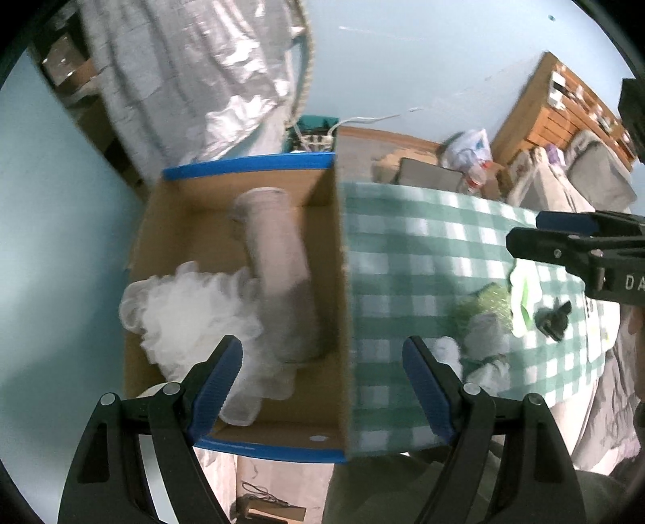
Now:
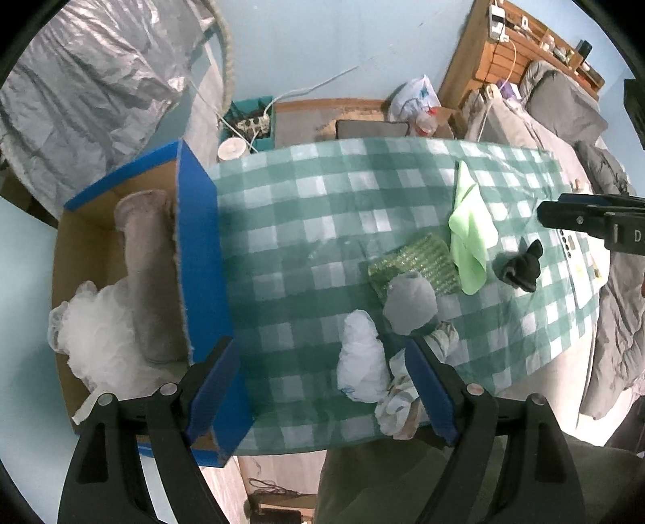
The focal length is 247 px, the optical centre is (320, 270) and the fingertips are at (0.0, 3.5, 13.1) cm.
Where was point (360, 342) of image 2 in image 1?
[449, 361]
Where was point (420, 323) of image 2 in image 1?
[492, 352]
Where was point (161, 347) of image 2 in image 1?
[295, 347]
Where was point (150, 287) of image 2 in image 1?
[292, 287]
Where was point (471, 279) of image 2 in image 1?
[521, 325]
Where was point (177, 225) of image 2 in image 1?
[345, 237]
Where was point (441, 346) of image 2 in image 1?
[499, 373]
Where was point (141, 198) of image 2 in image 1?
[271, 194]
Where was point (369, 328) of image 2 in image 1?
[455, 352]
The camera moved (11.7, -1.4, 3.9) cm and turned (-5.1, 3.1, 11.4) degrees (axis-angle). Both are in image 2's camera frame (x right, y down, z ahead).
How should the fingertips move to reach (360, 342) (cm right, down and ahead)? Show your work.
Same point in image 1: (449, 361)
Lens distortion: too large to triangulate
Depth ≈ 22.6 cm
Right of the camera ≈ 3.8 cm
Down from the camera ≈ 6.8 cm
From the fingertips = (right, down, depth) - fingertips = (3.8, 6.8, 22.6) - (0.0, 3.5, 13.1) = (3.8, 3.3, 9.5) cm
Between the fingers? no
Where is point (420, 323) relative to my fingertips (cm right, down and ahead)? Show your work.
Same point in image 1: (492, 352)
Lens distortion: too large to triangulate
Depth ≈ 21.9 cm
Right of the camera ≈ 9.6 cm
Down from the camera ≈ 5.0 cm
From the fingertips = (right, down, depth) - fingertips = (9.6, 5.0, 21.9) - (0.0, 3.5, 13.1) = (9.6, 1.5, 8.8) cm
Between the fingers? no
